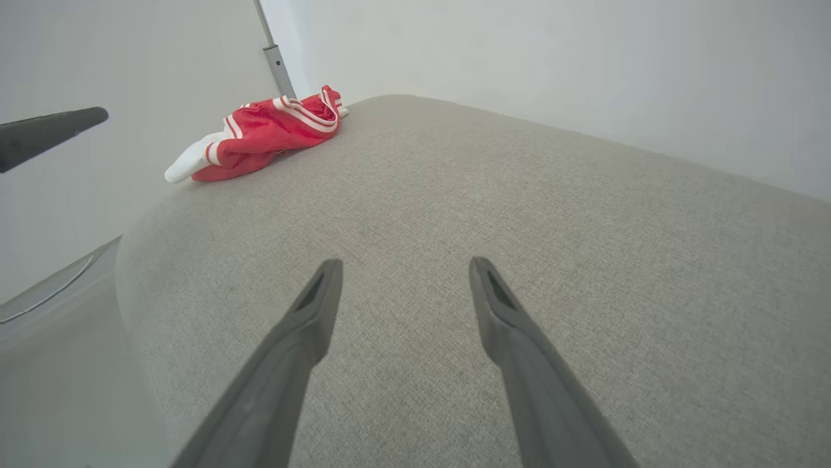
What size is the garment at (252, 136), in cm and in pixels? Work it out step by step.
True span ≈ 26.2 cm
Edges: (165, 175), (340, 98)
Span in pixels = √((340 - 165)² + (175 - 98)²) = 191 px
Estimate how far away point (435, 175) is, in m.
0.313
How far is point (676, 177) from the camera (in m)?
0.275
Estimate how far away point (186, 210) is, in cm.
37.1
